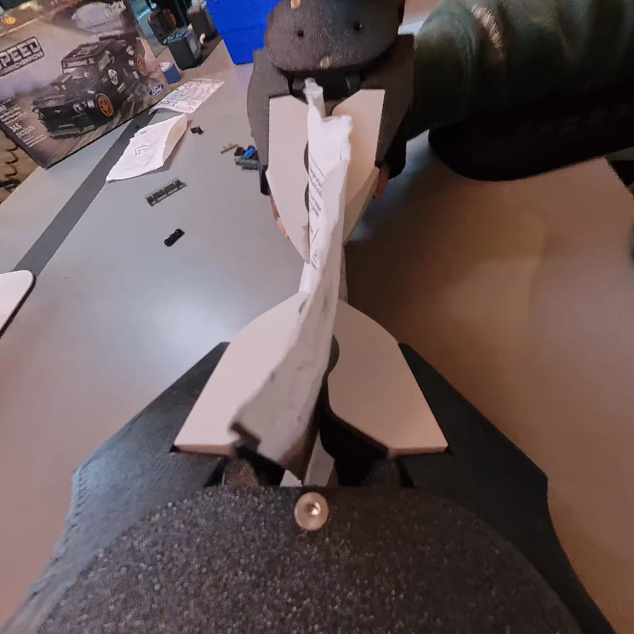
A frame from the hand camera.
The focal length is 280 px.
1. How far back from the lens is the surface at column 24, row 106? Tell me briefly.
41.3 centimetres or so.
2. distance from camera to the toy car box at column 66, row 75? Tell me briefly.
It's roughly 42.5 centimetres from the lens.
3. Need to know if the grey table at column 164, row 309 is further from the camera than the white paper bag at column 326, row 187.
Yes
4. how far the printed sheet at column 193, row 93 from the white paper bag at column 326, row 187
Tell me briefly.
Approximately 55.9 centimetres.
5. For this image, determine the depth of the printed sheet at column 193, row 93. Tell me briefly.
I'd say 50.6 centimetres.
6. From the viewpoint of this shot, is the surface at column 589, row 195 under 13 centimetres away?
No
7. Compute the depth of the surface at column 277, row 589 in camera coordinates. Tell me briefly.
Maybe 4.0 centimetres.
8. Tell me the depth offset from the surface at column 518, row 50 to the surface at column 172, row 162. Tell me briefly.
Just about 17.7 centimetres.
